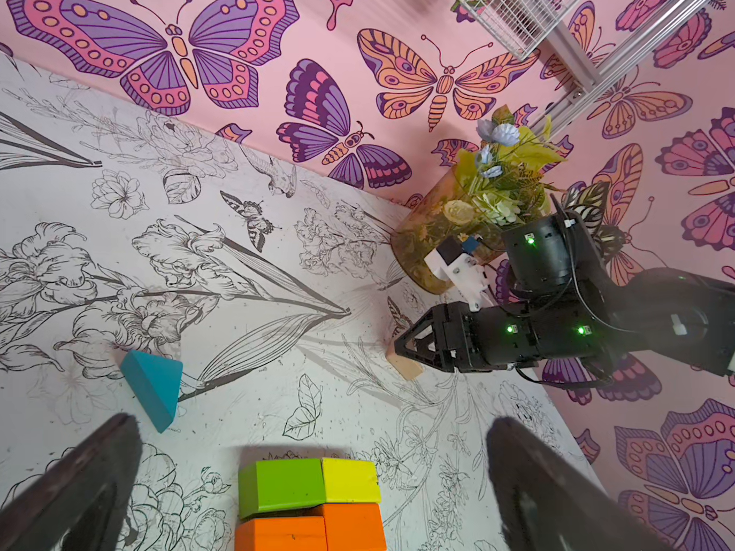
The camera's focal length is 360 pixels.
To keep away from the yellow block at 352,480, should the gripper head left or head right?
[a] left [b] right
[a]
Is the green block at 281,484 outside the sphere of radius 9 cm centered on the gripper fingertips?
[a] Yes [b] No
[a]
